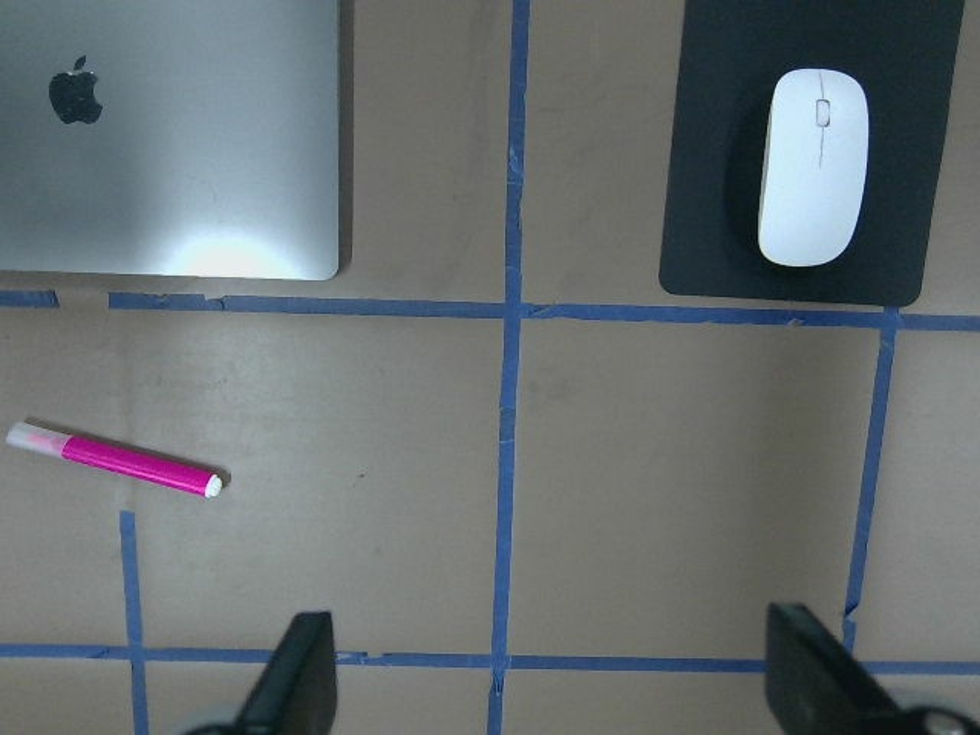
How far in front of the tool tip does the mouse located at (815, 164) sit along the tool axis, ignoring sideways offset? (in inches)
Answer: Roughly 10.5 inches ahead of the tips.
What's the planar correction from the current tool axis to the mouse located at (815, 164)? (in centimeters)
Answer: Go 17.2 centimeters right and 14.6 centimeters up.
